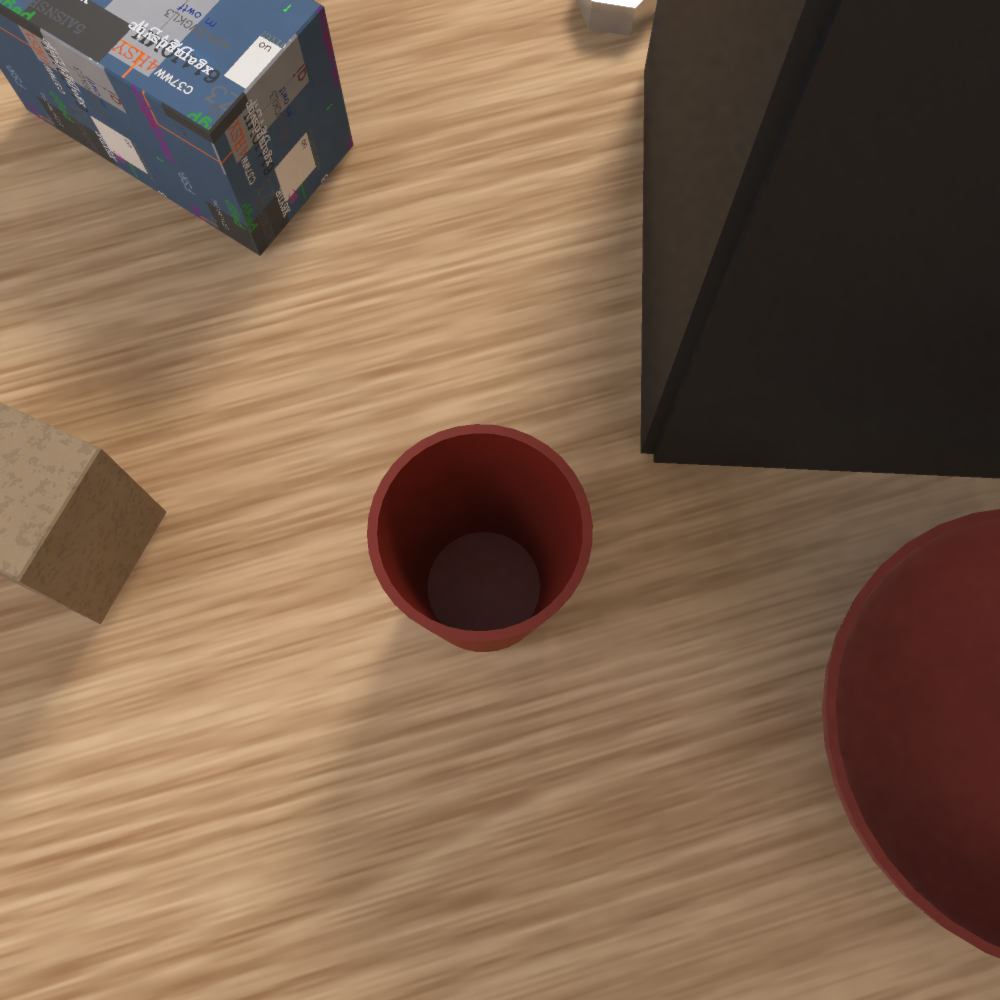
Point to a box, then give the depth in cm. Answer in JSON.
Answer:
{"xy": [190, 98], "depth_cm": 36.0}

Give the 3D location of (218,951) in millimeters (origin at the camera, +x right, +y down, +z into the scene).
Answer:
(-94, 150, 354)

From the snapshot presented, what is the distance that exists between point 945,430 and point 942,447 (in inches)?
0.66

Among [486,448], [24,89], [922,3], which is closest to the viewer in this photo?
[922,3]

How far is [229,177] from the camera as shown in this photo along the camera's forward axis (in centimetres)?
38.1

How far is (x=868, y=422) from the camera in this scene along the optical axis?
357 millimetres

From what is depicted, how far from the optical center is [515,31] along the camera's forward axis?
466 millimetres

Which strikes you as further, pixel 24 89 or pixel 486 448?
pixel 24 89

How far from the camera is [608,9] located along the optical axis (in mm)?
453

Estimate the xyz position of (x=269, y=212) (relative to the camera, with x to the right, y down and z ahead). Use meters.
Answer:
(-0.091, -0.113, 0.419)

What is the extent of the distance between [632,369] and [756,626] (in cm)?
11.0

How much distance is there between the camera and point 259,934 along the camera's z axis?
0.35 m

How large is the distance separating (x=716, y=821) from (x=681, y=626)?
68mm

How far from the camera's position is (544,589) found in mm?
375

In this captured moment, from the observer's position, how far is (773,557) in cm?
39.4

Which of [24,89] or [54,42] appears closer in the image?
[54,42]

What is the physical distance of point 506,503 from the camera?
14.44 inches

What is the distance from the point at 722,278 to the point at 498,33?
0.803ft
